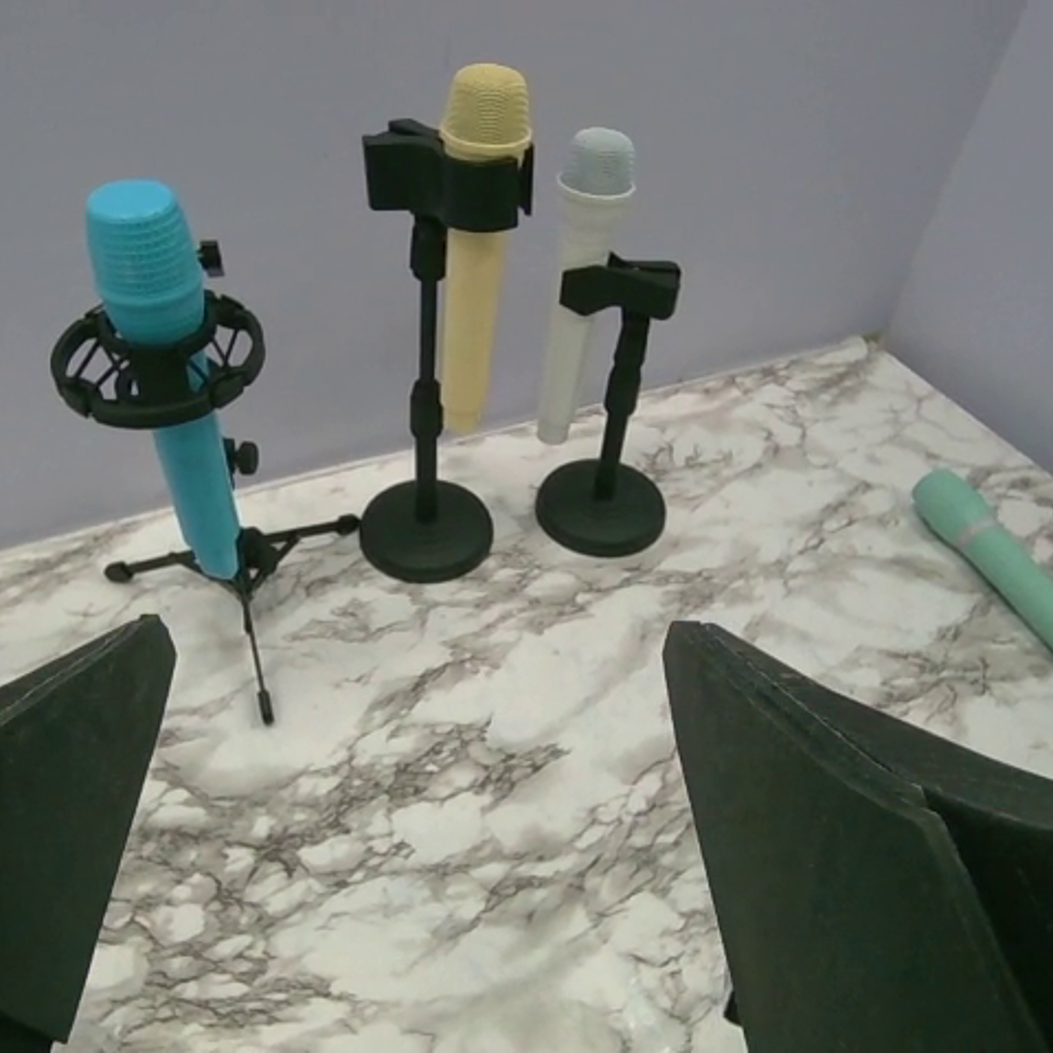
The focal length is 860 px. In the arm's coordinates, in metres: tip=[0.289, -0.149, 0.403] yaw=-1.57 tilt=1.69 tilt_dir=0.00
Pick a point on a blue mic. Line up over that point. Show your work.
Blue mic: at (150, 279)
Spot straight below the gripper: below the image
Error right in the image: about -0.121 m
Error up in the image: about 0.241 m
Image right, in the arm's axes = (cos(yaw), sin(yaw)) = (cos(-1.57), sin(-1.57)) = (0.001, -1.000)
Image up, in the arm's axes = (-sin(yaw), cos(yaw)) = (1.000, 0.001)
Move = error right * image right + error up * image up = -0.121 * (0.001, -1.000) + 0.241 * (1.000, 0.001) = (0.241, 0.121) m
New position = tip + move = (0.289, -0.149) + (0.241, 0.121) = (0.530, -0.028) m
Distance to move = sqrt(0.241^2 + 0.121^2) = 0.270 m
Lined up before moving (within 0.02 m)? 0.270 >= 0.02, so no
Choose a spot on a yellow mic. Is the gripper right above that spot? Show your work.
Yellow mic: at (485, 126)
Spot straight below the gripper: below the image
Error right in the image: about 0.022 m
Error up in the image: about 0.383 m
Image right, in the arm's axes = (cos(yaw), sin(yaw)) = (cos(-1.57), sin(-1.57)) = (0.001, -1.000)
Image up, in the arm's axes = (-sin(yaw), cos(yaw)) = (1.000, 0.001)
Move = error right * image right + error up * image up = 0.022 * (0.001, -1.000) + 0.383 * (1.000, 0.001) = (0.383, -0.022) m
New position = tip + move = (0.289, -0.149) + (0.383, -0.022) = (0.672, -0.171) m
Distance to move = sqrt(0.383^2 + (-0.022)^2) = 0.384 m
Lined up (within 0.02 m)? 0.384 >= 0.02, so no
